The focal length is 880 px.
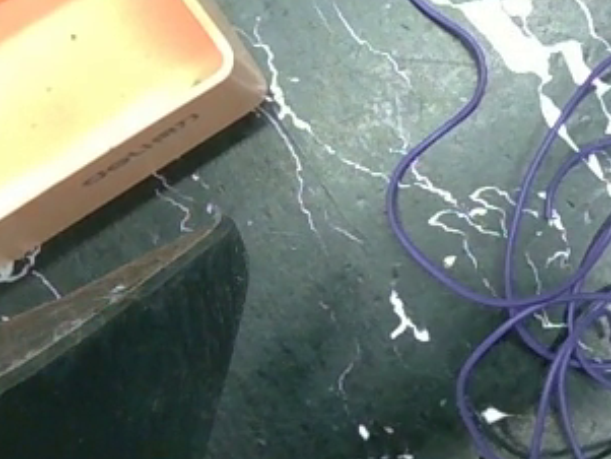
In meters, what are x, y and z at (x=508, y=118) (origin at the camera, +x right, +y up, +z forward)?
(0.056, 0.030, 0.237)

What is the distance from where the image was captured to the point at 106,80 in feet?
0.822

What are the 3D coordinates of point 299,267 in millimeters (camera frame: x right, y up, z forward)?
(-1, -10, 246)

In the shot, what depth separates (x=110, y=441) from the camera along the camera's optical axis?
11.2cm

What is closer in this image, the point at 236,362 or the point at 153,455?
the point at 153,455

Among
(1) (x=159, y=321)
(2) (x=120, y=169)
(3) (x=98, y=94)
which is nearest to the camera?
(1) (x=159, y=321)

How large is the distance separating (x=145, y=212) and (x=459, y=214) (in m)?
0.084

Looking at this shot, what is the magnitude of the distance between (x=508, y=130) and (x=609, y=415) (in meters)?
0.082

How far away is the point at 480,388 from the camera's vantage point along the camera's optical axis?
23.8 cm

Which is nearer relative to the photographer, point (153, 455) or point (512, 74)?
point (153, 455)

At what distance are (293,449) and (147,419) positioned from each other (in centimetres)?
13.1

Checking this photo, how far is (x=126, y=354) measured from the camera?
0.376 feet

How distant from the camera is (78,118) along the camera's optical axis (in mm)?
252

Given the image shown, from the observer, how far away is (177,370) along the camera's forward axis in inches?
5.12

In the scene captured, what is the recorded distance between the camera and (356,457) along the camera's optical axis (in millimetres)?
243

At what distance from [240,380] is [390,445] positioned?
43 mm

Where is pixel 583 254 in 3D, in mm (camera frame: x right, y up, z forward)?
(76, -8, 234)

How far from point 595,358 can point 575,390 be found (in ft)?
0.034

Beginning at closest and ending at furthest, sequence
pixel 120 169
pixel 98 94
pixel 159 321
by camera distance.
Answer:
pixel 159 321
pixel 120 169
pixel 98 94

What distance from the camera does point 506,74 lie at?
9.33 inches

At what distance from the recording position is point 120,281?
0.124 meters

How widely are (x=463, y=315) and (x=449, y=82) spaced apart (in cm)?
6.4

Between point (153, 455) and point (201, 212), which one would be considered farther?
point (201, 212)
